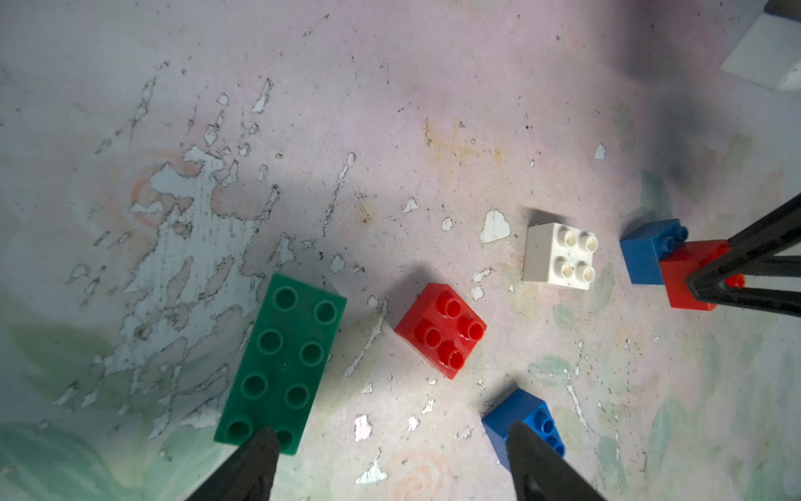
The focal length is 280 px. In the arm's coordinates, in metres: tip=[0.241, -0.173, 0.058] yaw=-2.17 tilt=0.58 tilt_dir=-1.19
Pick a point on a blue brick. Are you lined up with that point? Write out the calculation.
Blue brick: at (657, 237)
Going straight down, the gripper lands at: (359, 377)
Gap right in the picture ≈ 0.186 m
Gap up in the picture ≈ 0.069 m
Picture right, in the arm's axes = (cos(yaw), sin(yaw)) = (cos(-2.17), sin(-2.17)) = (-0.564, -0.826)
Picture up, in the arm's axes = (-sin(yaw), cos(yaw)) = (0.826, -0.564)
Move = gap right × picture right + gap up × picture up = 0.186 × (-0.564, -0.826) + 0.069 × (0.826, -0.564) = (-0.048, -0.193) m
Goal = tip + move = (0.241, -0.173) + (-0.048, -0.193) = (0.193, -0.366) m
Distance to move = √((-0.048)² + (-0.193)²) = 0.199 m
Lined up (within 0.02 m)? 0.199 ≥ 0.02, so no
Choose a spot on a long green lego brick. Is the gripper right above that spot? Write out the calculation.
Long green lego brick: at (279, 374)
Going straight down, the gripper lands at: (359, 377)
Gap right in the picture ≈ -0.036 m
Gap up in the picture ≈ 0.012 m
Picture right, in the arm's axes = (cos(yaw), sin(yaw)) = (cos(-2.17), sin(-2.17)) = (-0.564, -0.826)
Picture up, in the arm's axes = (-sin(yaw), cos(yaw)) = (0.826, -0.564)
Move = gap right × picture right + gap up × picture up = -0.036 × (-0.564, -0.826) + 0.012 × (0.826, -0.564) = (0.030, 0.023) m
Goal = tip + move = (0.241, -0.173) + (0.030, 0.023) = (0.271, -0.150) m
Distance to move = √(0.030² + 0.023²) = 0.038 m
Lined up (within 0.02 m)? 0.038 ≥ 0.02, so no
